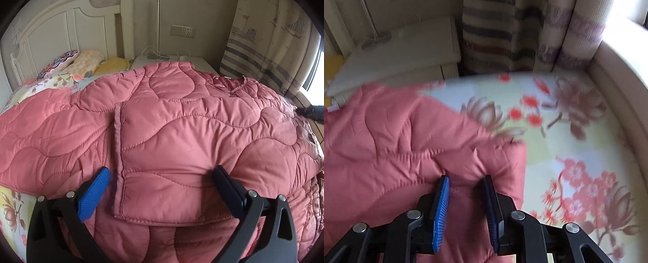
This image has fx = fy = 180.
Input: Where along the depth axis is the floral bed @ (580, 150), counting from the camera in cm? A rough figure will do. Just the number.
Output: 17
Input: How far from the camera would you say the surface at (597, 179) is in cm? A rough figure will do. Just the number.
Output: 15
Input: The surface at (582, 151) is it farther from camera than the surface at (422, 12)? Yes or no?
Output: no
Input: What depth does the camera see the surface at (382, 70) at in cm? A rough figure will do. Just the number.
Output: 50
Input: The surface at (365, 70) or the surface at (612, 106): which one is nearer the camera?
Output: surface at (612, 106)
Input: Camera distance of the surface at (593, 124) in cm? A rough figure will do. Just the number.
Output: 18
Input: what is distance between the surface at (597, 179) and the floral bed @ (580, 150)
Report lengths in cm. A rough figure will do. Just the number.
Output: 4
